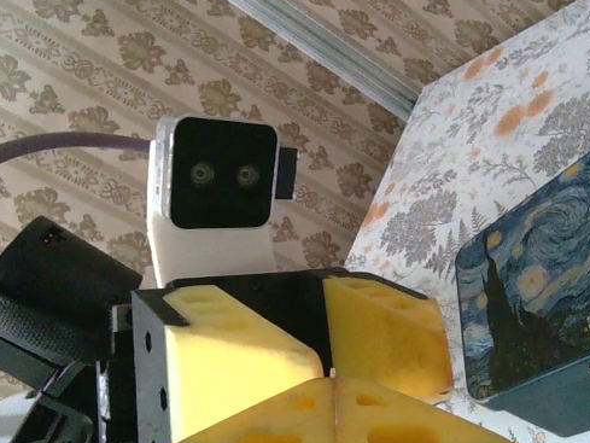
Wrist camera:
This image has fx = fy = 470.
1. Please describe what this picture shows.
The picture shows a tilted view of yellow gripper fingers and a mounted black-faced device with two lenses, with a box bearing a swirling night-sky painting on a floral-patterned surface and patterned wallpaper behind.
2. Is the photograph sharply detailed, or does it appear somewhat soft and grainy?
The photograph appears somewhat soft and grainy.
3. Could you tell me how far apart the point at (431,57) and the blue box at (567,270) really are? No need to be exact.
A string stretched from the point at (431,57) to the blue box at (567,270) would measure 582 millimeters.
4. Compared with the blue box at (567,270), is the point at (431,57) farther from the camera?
Yes
